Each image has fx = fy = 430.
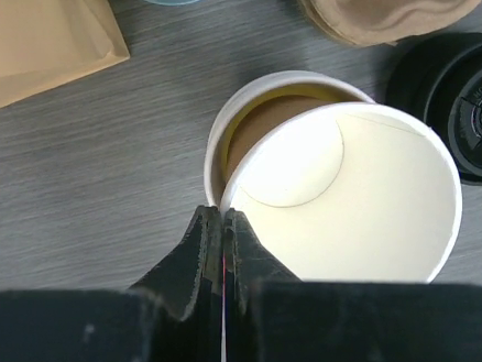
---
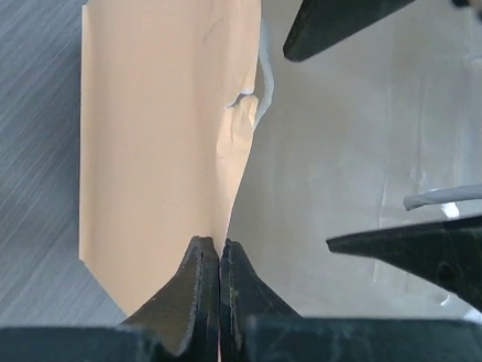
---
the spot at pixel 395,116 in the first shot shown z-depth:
0.14 m
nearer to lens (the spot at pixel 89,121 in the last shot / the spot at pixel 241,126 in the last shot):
The spot at pixel 241,126 in the last shot
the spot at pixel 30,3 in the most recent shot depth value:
0.37 m
